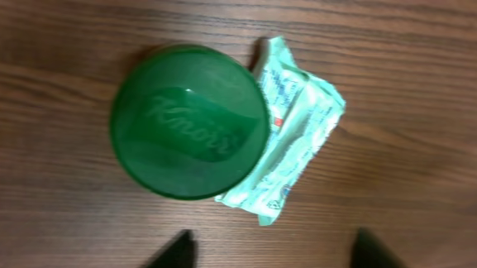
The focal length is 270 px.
**Question:** Hauling the green-lidded jar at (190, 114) over to the teal packet at (306, 103), which side of the green-lidded jar is the leading side, right or left?
**Answer:** right

**Question:** Suppose a robot labels objects in order along a horizontal pass, and the green-lidded jar gets a later label than the teal packet at (306, 103). Did it start at the right or left?
**Answer:** right

**Question:** In a depth image where larger numbers mean farther from the camera, which would have the larger value, the green-lidded jar or the teal packet at (306, 103)?
**Answer:** the teal packet

**Question:** Comparing closeness to the camera, which of these claims is a mistake: the teal packet at (306, 103) is nearer or the green-lidded jar is nearer?
**Answer:** the teal packet is nearer

